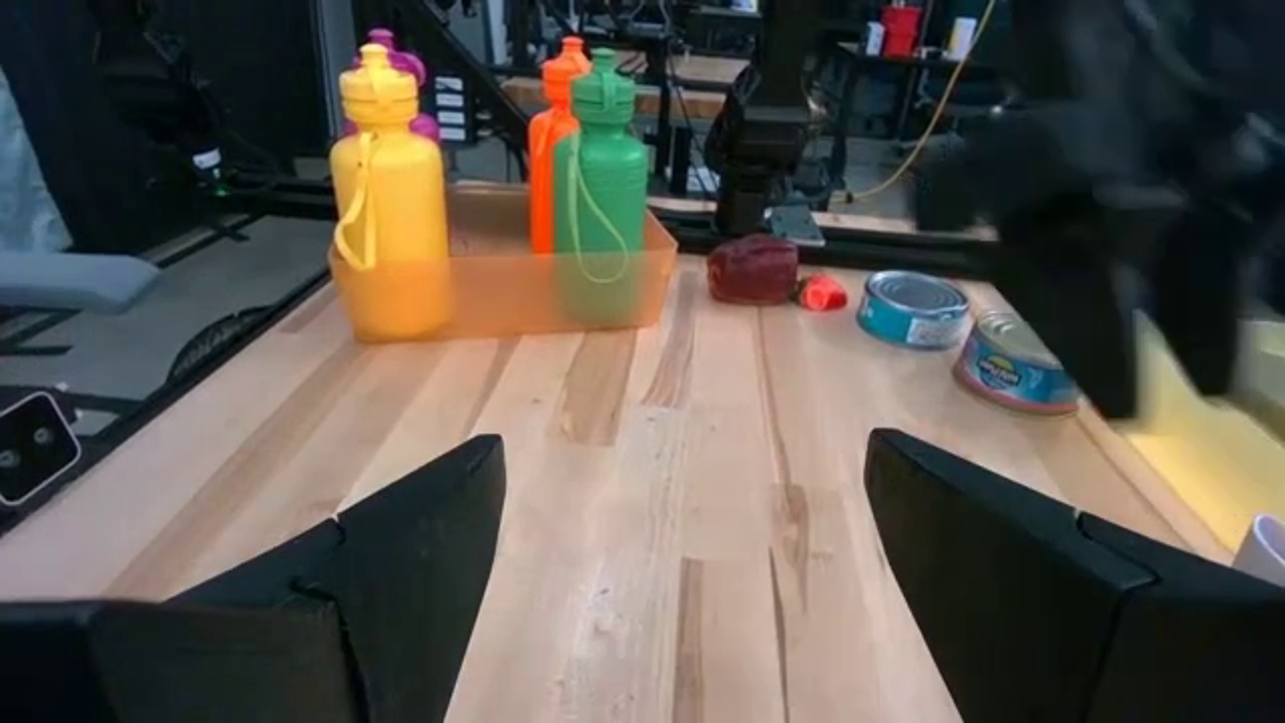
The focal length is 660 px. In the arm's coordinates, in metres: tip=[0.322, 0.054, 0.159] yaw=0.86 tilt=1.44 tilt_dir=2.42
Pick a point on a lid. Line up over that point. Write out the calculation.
Lid: pixel (605, 91)
Spot straight below the gripper: below the image
Offset right in the image ≈ -0.034 m
Offset up in the image ≈ 0.405 m
Image right, in the arm's axes = (cos(yaw), sin(yaw)) = (cos(0.86), sin(0.86)) = (0.652, 0.758)
Image up, in the arm's axes = (-sin(yaw), cos(yaw)) = (-0.758, 0.652)
Move = offset right × image right + offset up × image up = -0.034 × (0.652, 0.758) + 0.405 × (-0.758, 0.652) = (-0.329, 0.238) m
New position = tip + move = (0.322, 0.054) + (-0.329, 0.238) = (-0.007, 0.292) m
Distance to move = √((-0.329)² + 0.238²) = 0.406 m
Lined up to begin with (within 0.02 m)? 0.406 ≥ 0.02, so no
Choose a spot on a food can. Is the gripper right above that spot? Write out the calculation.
Food can: pixel (1006, 368)
Spot straight below the gripper: below the image
Offset right in the image ≈ 0.244 m
Offset up in the image ≈ 0.300 m
Image right, in the arm's axes = (cos(yaw), sin(yaw)) = (cos(0.86), sin(0.86)) = (0.652, 0.758)
Image up, in the arm's axes = (-sin(yaw), cos(yaw)) = (-0.758, 0.652)
Move = offset right × image right + offset up × image up = 0.244 × (0.652, 0.758) + 0.300 × (-0.758, 0.652) = (-0.068, 0.381) m
New position = tip + move = (0.322, 0.054) + (-0.068, 0.381) = (0.254, 0.435) m
Distance to move = √((-0.068)² + 0.381²) = 0.387 m
Lined up (within 0.02 m)? 0.387 ≥ 0.02, so no
